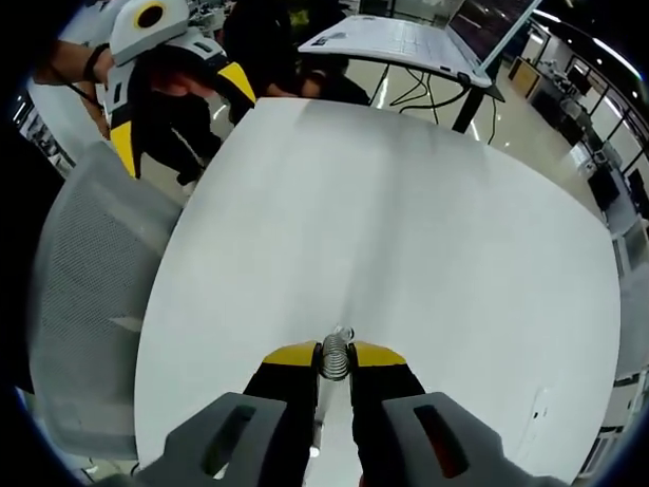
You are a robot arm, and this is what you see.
Question: Can you tell how far the small coiled metal spring at column 335, row 354 is from the camera (inches)? No need to be exact.
Answer: 4 inches.

Question: Which object lies further away from the lens, pixel column 514, row 330 or pixel column 151, row 250?
Answer: Pixel column 151, row 250.

Question: From the viewpoint of this shot, is pixel column 402, row 267 under 7 inches away?
Answer: Nope.

Question: Tell me the distance from the viewpoint to pixel column 386, row 191. Answer in inches. No need to be exact.
Answer: 11 inches.

Question: Distance of pixel column 428, row 187 from the lens (inches)? No need to be exact.
Answer: 11 inches.

Question: So how far is the small coiled metal spring at column 335, row 354 from pixel column 428, row 187 (inches)? No need to be exact.
Answer: 10 inches.

Question: Looking at this photo, what's the depth of pixel column 427, row 182 (inches)? No need to be exact.
Answer: 11 inches.

Question: At what distance from the camera does pixel column 214, row 209 appear (inches)? No need to be exact.
Answer: 10 inches.

